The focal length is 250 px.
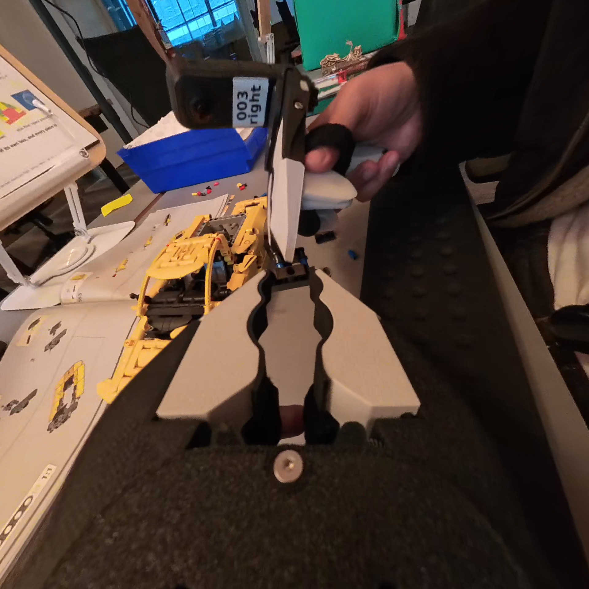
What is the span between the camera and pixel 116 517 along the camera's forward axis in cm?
4.3

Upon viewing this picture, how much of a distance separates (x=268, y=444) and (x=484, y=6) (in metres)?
0.350

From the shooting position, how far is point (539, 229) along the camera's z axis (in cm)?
26.4

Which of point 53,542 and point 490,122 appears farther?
point 490,122

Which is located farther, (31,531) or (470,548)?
(31,531)

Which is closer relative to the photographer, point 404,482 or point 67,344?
point 404,482

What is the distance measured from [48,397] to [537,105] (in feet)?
1.681

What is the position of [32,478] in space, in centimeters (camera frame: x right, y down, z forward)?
(-21.7, 15.2, 20.4)

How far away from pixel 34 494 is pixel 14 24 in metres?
5.257

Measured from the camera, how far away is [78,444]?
0.701ft

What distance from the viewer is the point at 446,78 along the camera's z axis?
0.618 ft

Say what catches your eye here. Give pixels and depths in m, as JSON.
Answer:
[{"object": "small black beam", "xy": [290, 271], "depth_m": 0.153}, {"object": "yellow car model", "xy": [191, 271], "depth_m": 0.225}]

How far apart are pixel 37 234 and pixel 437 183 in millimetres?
3356

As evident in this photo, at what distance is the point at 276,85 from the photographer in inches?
7.37

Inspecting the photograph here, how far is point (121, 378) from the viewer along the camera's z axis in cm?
20.6

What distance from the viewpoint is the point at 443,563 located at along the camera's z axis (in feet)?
0.127

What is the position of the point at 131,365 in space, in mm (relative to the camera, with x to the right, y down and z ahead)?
(-138, 60, 209)

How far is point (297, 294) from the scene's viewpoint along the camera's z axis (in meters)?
0.263
